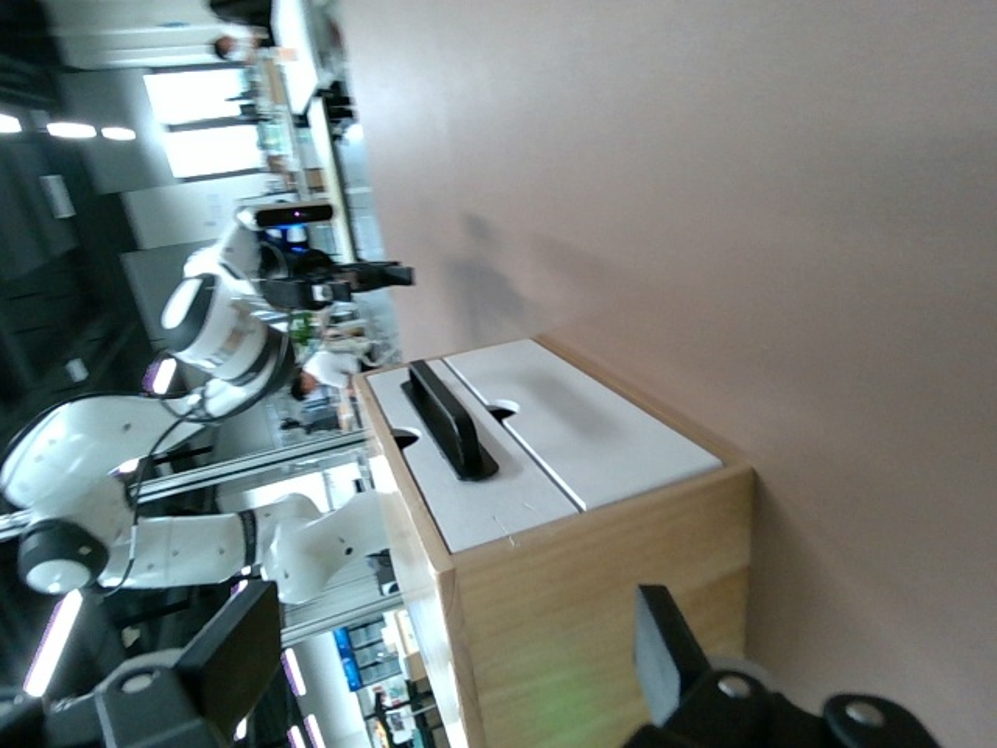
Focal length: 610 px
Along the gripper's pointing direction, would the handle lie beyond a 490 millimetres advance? no
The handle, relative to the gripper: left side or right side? left
